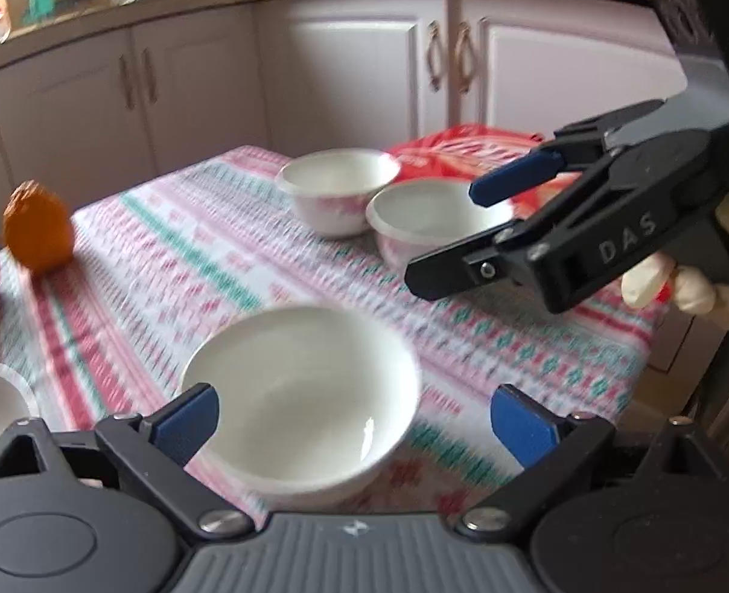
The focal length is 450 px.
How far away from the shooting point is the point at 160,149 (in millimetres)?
1055

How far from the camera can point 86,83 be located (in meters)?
0.820

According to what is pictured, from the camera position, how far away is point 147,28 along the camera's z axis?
86.7 centimetres

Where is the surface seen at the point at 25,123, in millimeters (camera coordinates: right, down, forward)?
(-766, -385, 747)

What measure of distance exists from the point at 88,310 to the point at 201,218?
0.555 feet

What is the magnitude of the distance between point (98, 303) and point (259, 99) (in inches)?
41.50

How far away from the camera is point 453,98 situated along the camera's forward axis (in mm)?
827

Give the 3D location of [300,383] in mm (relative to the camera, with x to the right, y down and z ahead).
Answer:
(-34, 46, 236)

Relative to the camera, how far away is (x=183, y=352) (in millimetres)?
291

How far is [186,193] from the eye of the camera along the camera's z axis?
20.23 inches

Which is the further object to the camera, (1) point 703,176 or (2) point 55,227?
(2) point 55,227

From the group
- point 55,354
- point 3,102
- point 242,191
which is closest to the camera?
point 55,354

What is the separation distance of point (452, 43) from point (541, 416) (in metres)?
0.839

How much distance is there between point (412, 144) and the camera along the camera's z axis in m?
0.631

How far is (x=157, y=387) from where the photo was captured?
0.866 ft

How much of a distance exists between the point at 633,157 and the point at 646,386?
3.034ft

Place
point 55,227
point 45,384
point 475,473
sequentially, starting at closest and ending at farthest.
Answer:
point 475,473
point 45,384
point 55,227

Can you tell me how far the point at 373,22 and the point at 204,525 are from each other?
39.48 inches

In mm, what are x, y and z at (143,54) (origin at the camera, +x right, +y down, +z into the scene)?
(-543, -593, 897)

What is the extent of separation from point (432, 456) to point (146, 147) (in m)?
1.101

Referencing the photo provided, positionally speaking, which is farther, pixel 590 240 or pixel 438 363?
pixel 438 363

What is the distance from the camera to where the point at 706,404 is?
0.680 metres

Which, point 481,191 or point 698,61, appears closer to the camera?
point 698,61
